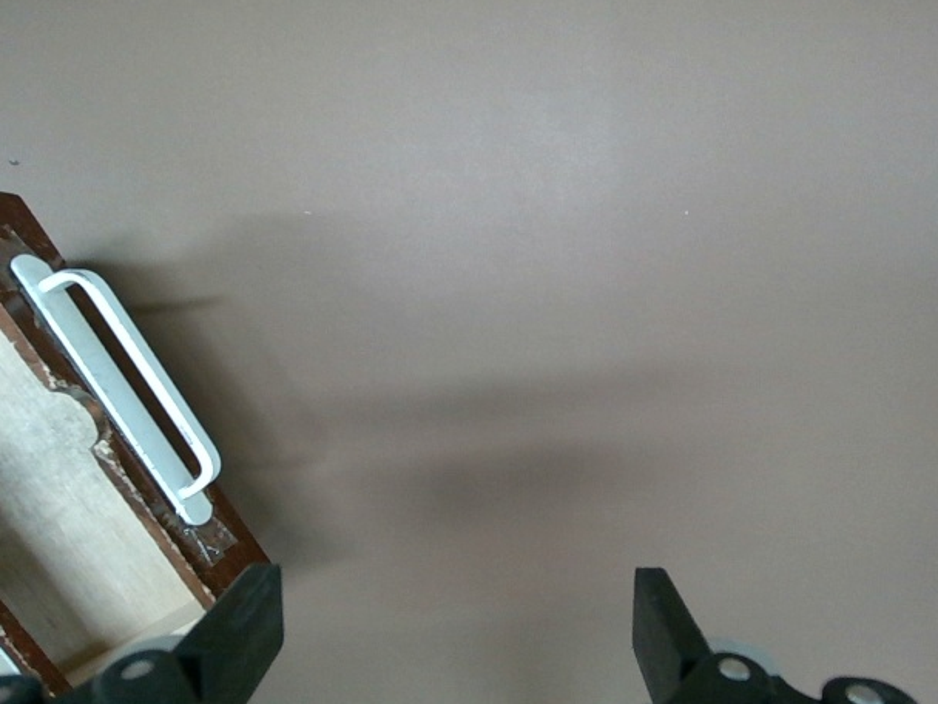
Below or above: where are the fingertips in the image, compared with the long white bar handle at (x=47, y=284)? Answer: Below
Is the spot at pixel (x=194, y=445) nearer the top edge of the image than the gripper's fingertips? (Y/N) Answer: Y
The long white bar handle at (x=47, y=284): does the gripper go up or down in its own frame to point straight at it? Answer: Up
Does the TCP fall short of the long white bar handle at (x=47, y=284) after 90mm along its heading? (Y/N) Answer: Y
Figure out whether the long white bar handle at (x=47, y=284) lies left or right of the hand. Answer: Left
